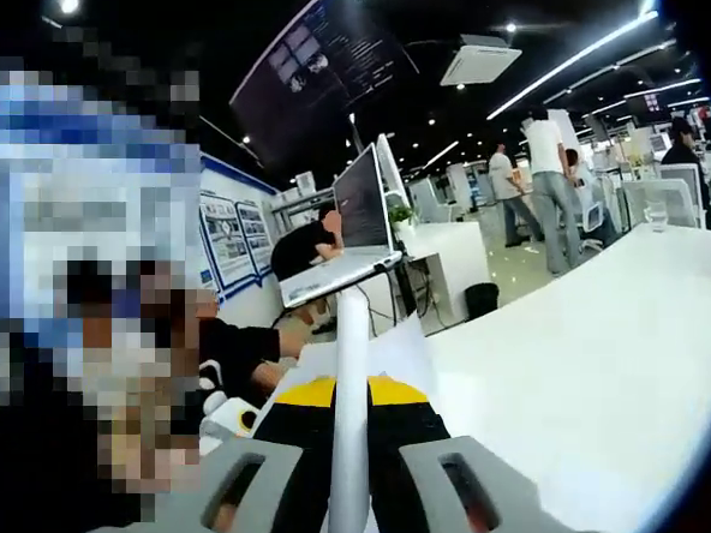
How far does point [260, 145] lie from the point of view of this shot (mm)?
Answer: 749 mm
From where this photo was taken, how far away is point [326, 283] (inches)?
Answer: 20 in
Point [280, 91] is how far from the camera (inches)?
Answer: 23 in
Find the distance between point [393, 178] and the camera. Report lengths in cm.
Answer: 320 cm
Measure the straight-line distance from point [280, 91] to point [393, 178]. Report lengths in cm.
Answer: 279 cm
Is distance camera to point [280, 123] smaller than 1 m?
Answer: Yep
